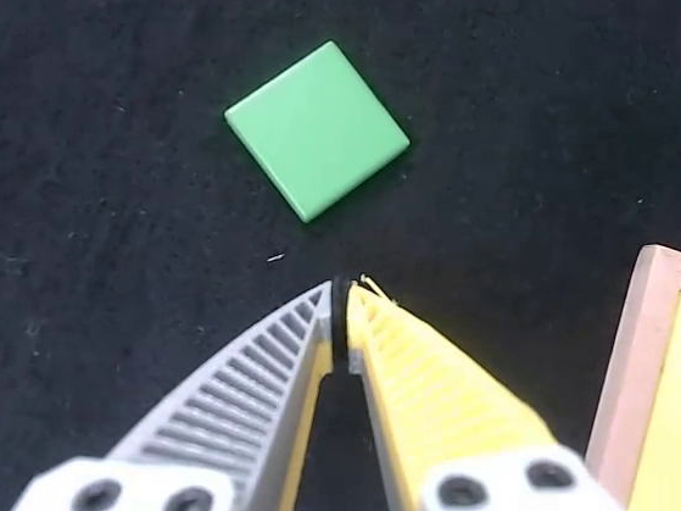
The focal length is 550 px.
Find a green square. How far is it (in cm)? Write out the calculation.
Location: (317, 131)
Endpoints: (276, 75), (359, 185)
Span in the image = sqrt((359 - 276)^2 + (185 - 75)^2) = 138 px
Actual span ≈ 3.6 cm
Distance = focal length * actual span / span in the image = 550 * 3.6 / 138 = 14.3 cm
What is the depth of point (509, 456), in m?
0.078
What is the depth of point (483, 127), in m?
0.156
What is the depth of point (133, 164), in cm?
14.5
